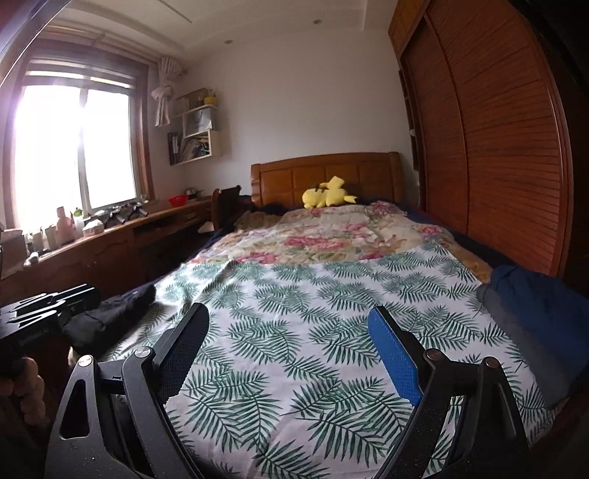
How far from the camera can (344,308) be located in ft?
1.96

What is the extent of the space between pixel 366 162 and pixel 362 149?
0.16 meters

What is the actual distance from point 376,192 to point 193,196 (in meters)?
1.95

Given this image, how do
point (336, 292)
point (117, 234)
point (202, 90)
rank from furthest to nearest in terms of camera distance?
point (202, 90), point (117, 234), point (336, 292)

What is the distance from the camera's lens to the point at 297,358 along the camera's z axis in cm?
43.3

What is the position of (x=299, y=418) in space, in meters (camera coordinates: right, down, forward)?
(0.018, 0.273, 0.281)

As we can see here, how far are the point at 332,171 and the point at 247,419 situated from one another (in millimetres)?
2078

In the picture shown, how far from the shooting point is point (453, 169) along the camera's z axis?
1040 mm

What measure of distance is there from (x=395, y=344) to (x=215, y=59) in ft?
10.02

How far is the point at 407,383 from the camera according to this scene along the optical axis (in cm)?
6.7

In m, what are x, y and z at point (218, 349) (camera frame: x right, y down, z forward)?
(-0.162, 0.244, 0.471)

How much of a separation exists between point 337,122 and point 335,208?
3.067ft

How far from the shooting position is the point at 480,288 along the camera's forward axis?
40.4cm

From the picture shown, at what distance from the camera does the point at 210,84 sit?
6.702 ft

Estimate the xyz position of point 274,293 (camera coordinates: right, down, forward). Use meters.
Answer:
(-0.047, 0.160, 0.736)

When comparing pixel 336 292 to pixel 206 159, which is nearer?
pixel 336 292

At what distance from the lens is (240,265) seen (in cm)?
98.0

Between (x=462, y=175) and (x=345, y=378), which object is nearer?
(x=345, y=378)

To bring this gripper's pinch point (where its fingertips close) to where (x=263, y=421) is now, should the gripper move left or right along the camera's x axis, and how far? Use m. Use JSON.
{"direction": "left", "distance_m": 0.041}

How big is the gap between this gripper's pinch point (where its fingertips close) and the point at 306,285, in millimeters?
653

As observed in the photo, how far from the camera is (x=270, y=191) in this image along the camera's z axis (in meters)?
2.21

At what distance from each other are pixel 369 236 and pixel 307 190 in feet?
3.53

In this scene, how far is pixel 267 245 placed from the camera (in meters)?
1.30

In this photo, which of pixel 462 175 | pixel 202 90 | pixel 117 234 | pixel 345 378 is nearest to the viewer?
pixel 345 378

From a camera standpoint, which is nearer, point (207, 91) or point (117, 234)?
point (117, 234)

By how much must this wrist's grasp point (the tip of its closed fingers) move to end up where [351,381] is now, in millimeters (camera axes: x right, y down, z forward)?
(114, 213, 219)

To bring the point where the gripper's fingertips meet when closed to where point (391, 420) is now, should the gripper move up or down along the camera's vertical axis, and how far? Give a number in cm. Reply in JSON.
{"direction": "down", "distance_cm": 23.0}
